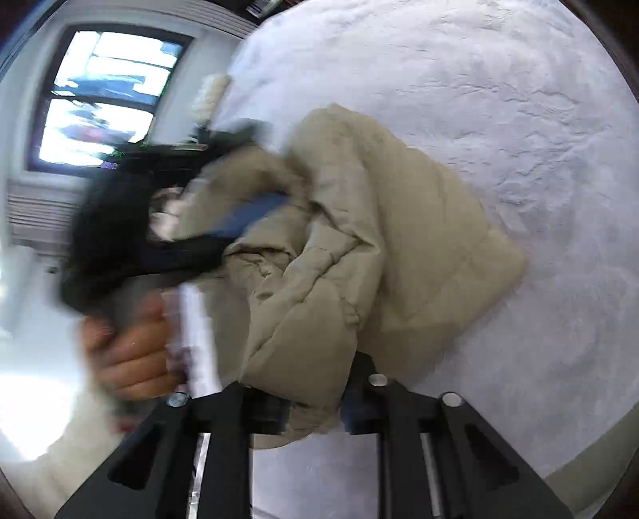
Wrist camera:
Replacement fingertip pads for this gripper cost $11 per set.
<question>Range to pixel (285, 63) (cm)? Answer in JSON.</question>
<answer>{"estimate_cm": 44.0}</answer>
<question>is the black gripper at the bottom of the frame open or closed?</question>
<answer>Partly open</answer>
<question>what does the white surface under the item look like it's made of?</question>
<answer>It looks like soft, wrinkled fabric, like a bedspread.</answer>
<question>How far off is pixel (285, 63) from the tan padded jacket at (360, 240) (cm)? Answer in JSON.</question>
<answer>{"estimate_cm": 60.5}</answer>
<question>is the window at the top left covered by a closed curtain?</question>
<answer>No, the window is uncovered and light is coming through.</answer>
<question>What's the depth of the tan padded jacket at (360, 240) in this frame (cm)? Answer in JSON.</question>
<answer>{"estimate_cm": 10.8}</answer>
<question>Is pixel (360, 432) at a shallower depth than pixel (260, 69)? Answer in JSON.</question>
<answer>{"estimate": true}</answer>
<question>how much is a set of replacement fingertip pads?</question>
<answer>A set costs $11.</answer>
